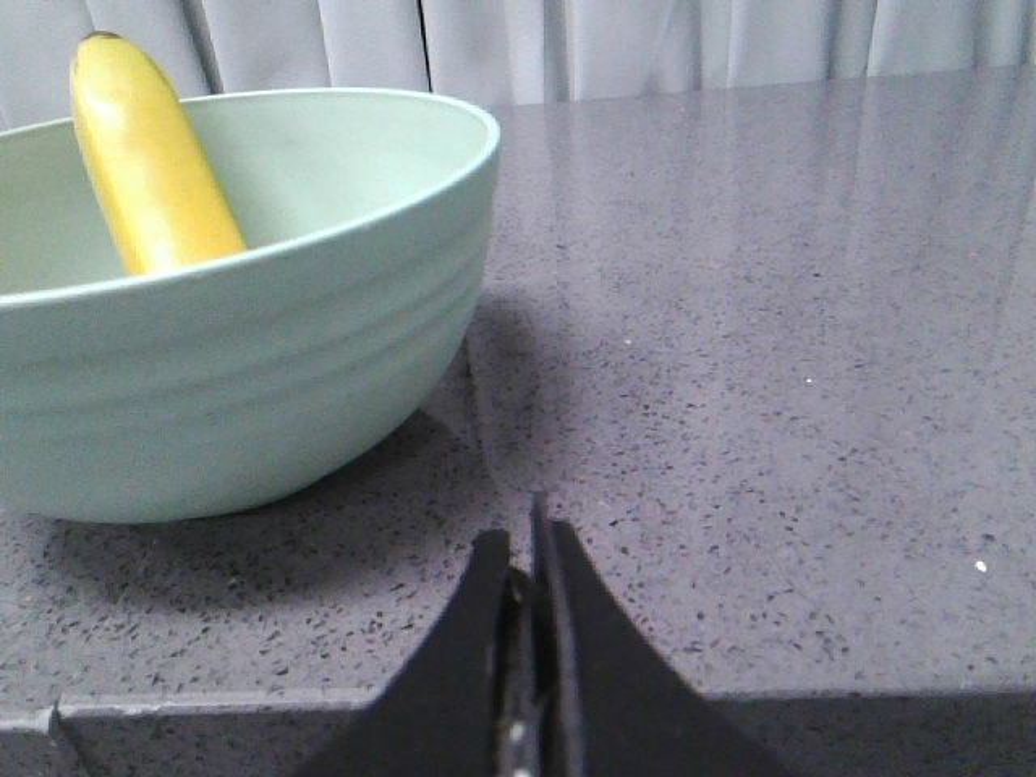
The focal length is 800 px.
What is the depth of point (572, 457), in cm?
25.5
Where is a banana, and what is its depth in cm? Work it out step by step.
Location: (159, 195)
Edges: (90, 172), (193, 131)
Size in pixels = √((193 − 90)² + (172 − 131)²) = 111 px
Actual size ≈ 3.7 cm
Distance from the camera = focal length × actual size ÷ size in pixels = 800 × 3.7 ÷ 111 = 26.7 cm
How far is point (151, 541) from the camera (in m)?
0.24
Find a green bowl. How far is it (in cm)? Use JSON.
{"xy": [206, 389], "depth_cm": 17.2}
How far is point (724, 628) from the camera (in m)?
0.19
